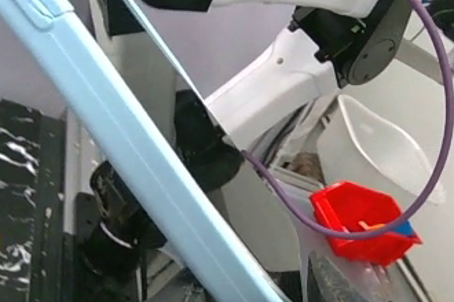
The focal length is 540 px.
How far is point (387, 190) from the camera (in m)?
1.146
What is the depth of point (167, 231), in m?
0.108
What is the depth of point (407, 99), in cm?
283.3
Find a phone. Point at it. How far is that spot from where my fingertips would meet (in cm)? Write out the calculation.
Where the fingertips would meet: at (262, 263), depth ≈ 14.9 cm
Phone: at (94, 91), depth ≈ 10.2 cm
Forward = object depth - fingertip depth = 10.2 - 14.9 = -4.7 cm
Right of the fingertips ≈ -3.1 cm
Down from the fingertips ≈ -3.8 cm
Total distance = sqrt(forward^2 + right^2 + down^2) = sqrt((-4.7)^2 + (-3.1)^2 + (-3.8)^2) = 6.8 cm
